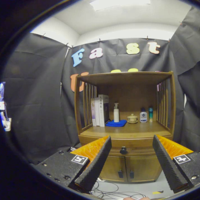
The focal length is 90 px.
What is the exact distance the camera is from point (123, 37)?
113.4 centimetres

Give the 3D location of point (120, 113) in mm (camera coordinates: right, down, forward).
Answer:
(174, 140, 756)

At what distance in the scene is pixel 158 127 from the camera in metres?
0.47

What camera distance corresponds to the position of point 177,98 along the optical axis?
0.74 m

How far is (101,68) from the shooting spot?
1.16m

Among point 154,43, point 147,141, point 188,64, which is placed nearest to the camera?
point 147,141

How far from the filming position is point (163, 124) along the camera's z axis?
0.46 m

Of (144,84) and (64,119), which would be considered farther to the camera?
(64,119)

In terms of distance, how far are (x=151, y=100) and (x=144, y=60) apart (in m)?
0.69

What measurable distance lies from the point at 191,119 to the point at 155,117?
464 mm

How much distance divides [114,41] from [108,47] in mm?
170

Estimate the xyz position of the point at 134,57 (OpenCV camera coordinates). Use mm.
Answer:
(411, -674, 1022)

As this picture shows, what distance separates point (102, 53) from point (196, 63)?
4.050 ft

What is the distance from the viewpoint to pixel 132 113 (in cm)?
71.6

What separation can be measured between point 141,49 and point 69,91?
1.23m

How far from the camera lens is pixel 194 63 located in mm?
420

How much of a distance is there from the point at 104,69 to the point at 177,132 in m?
1.33

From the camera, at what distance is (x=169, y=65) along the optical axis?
2.808 ft

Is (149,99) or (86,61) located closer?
(149,99)

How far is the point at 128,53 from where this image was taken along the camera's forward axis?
1052mm

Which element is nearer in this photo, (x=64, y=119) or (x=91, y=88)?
(x=91, y=88)

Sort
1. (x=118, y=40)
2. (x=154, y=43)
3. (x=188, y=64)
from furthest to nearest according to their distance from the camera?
(x=118, y=40), (x=154, y=43), (x=188, y=64)

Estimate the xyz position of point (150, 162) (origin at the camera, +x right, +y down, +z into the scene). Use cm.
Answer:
(23.1, 40.9, 31.7)
